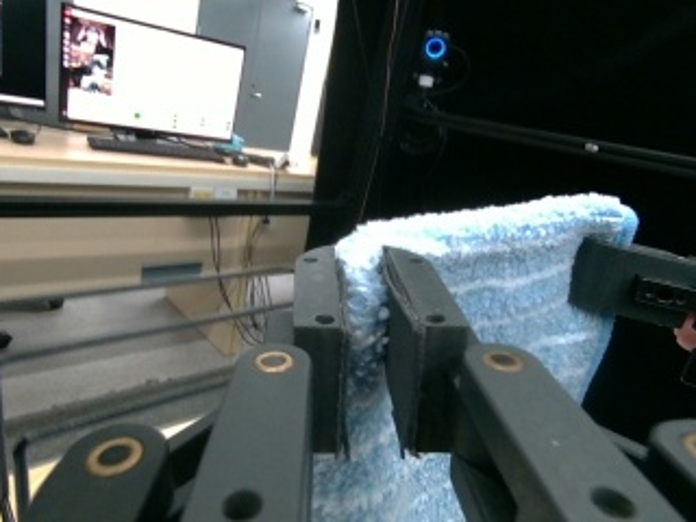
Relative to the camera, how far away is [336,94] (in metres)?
1.374

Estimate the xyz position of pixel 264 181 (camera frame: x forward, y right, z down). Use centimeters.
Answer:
(165.1, -29.8, -28.0)

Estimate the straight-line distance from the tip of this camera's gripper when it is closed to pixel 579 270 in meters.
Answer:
0.104

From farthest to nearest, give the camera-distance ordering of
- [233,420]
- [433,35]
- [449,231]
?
[433,35] > [449,231] > [233,420]

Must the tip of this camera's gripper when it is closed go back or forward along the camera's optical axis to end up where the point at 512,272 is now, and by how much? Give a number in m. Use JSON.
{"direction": "forward", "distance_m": 0.051}

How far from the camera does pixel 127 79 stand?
60.61 inches

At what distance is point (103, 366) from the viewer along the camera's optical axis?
159.2cm

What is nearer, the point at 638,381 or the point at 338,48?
the point at 638,381

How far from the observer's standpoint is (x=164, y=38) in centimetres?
155.7

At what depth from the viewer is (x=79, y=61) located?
1.436 meters

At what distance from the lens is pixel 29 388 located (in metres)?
1.399

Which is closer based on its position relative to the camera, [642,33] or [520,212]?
[520,212]

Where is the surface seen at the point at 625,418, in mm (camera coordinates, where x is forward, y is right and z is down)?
(1115, 624, 357)

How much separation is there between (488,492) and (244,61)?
74.98 inches

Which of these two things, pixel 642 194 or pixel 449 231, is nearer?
pixel 449 231

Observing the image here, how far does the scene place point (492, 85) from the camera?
4.426 ft

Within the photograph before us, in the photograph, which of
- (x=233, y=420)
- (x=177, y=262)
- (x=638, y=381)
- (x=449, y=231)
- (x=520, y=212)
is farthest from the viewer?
(x=177, y=262)

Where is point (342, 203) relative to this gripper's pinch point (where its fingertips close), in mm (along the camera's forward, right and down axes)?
(1376, -20, -188)

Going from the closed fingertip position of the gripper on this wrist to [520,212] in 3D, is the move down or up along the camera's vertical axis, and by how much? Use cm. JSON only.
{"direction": "up", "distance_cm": 2.4}

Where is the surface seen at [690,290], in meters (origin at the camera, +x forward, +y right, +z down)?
(0.163, 0.112, 0.010)

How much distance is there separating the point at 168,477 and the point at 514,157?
4.509 ft

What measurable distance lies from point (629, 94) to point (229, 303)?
4.512 feet

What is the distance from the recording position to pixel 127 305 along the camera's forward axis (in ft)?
6.579

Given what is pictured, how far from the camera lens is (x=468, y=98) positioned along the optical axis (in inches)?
55.40

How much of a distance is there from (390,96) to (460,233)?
4.507ft

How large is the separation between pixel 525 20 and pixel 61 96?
139.7cm

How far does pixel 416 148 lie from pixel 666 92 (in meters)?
0.649
